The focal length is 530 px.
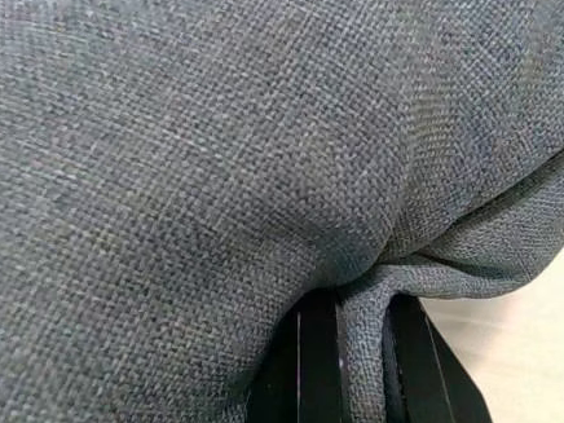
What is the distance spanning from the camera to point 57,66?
6.3 cm

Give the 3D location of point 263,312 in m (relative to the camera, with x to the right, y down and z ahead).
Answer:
(-0.002, 0.014, 0.072)

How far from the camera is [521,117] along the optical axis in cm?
8.5

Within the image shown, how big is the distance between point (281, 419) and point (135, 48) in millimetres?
49

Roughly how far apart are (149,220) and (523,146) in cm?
6.3

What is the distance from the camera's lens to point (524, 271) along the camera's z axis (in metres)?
0.105

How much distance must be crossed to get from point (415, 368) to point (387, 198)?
0.024 metres

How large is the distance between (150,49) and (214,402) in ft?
0.152

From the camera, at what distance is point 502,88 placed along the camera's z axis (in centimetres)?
7.7

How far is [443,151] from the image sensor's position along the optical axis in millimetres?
77

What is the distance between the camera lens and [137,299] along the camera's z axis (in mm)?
61

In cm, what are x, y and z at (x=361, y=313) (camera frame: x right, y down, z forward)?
(1.3, 1.6, 8.3)

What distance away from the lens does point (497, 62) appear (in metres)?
0.075

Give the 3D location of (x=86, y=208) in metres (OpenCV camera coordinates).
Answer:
(-0.022, 0.000, 0.059)

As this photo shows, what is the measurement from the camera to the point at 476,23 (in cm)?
7.4

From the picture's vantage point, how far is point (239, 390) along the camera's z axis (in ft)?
0.244

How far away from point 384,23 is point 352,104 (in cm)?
1.2

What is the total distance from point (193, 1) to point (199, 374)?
47 millimetres
